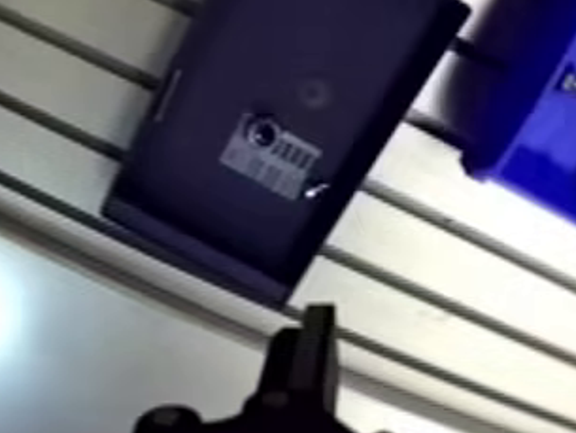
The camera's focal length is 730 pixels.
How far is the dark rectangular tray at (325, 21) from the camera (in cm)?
41.2
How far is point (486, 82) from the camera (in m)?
0.417
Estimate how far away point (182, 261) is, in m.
0.452
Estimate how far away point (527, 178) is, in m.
0.412
